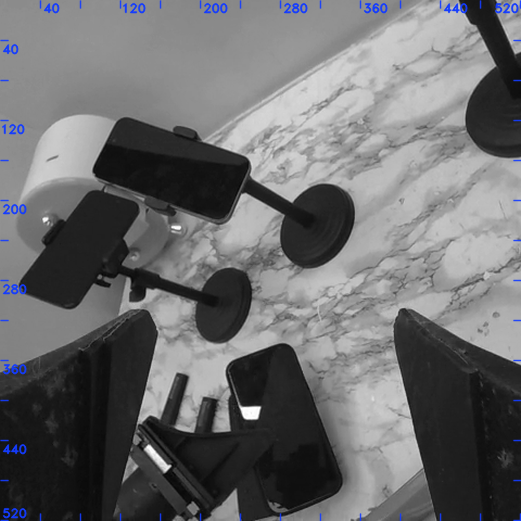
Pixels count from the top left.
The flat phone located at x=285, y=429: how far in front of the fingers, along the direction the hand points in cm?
approx. 6 cm
